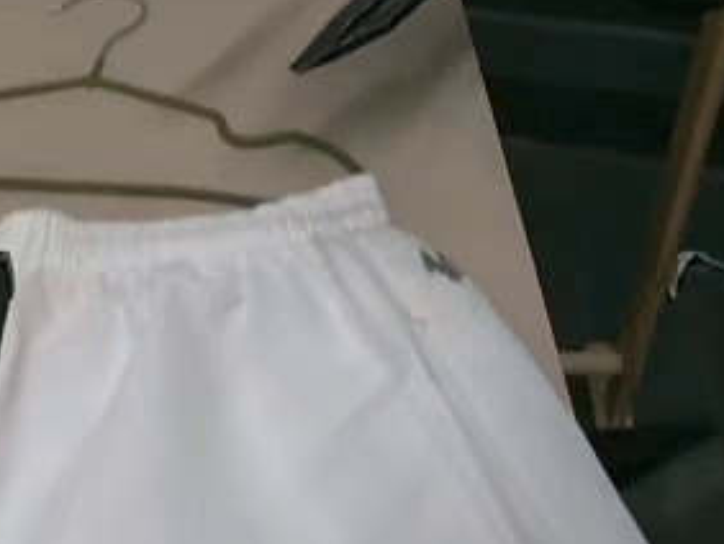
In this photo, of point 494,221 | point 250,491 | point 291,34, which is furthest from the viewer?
point 291,34

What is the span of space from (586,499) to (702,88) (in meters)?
0.693

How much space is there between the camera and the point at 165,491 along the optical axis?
0.963 ft

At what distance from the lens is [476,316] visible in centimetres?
33.6

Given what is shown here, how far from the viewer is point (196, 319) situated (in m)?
0.334

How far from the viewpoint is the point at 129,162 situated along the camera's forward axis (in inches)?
16.47

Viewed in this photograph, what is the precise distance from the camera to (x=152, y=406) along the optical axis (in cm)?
31.2

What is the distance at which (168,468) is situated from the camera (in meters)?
0.299

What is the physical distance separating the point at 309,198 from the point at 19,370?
0.120 metres

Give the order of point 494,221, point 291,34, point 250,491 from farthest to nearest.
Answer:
point 291,34 > point 494,221 > point 250,491

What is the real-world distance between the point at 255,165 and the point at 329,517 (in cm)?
17.4

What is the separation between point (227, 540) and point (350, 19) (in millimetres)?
200

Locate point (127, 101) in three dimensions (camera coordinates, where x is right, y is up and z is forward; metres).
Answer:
(-0.108, 0.079, 0.451)

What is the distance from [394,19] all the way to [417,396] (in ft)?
0.508

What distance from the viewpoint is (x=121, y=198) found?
40.2cm

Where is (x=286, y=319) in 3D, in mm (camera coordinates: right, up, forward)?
(-26, -15, 334)

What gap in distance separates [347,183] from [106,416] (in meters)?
0.125

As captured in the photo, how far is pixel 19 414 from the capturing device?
0.304 metres

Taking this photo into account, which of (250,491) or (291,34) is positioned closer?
(250,491)

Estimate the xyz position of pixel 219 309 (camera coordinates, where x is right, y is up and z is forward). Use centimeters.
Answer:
(-4.8, -1.2, 33.6)

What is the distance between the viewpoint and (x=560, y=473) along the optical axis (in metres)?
0.296

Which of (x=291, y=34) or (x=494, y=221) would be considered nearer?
(x=494, y=221)
